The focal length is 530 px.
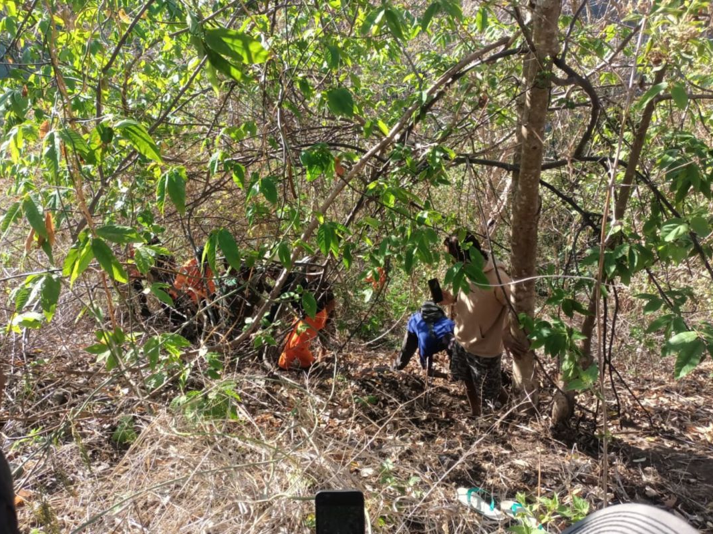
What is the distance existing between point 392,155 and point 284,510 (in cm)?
187

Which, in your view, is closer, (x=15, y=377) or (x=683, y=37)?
(x=683, y=37)

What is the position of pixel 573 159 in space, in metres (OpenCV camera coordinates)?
(1.34, -0.66, 3.27)

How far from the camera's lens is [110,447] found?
3.23 meters

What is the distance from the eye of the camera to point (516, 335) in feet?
12.5

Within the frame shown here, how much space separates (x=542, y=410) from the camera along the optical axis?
164 inches

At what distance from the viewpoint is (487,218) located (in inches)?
167

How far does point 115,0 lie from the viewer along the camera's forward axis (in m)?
2.75

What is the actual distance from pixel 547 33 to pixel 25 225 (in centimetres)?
380

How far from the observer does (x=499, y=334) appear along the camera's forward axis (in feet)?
13.6

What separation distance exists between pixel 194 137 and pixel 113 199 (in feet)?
3.44

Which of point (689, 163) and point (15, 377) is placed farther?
point (15, 377)

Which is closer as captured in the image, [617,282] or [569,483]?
[569,483]

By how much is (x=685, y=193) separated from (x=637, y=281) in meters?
3.68

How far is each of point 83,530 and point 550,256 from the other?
5494 mm

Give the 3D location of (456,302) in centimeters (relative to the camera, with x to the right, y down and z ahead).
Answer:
(82, 29, 434)

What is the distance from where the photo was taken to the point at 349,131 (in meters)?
4.15

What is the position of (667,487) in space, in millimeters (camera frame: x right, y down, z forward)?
(2043, 1449, 3501)

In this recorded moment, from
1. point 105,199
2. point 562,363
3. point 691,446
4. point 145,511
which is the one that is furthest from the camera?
point 691,446

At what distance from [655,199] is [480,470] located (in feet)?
6.50

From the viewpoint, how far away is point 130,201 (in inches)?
123

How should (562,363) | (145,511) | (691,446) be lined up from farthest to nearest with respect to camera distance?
(691,446)
(562,363)
(145,511)

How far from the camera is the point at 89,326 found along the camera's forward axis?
4.45 m
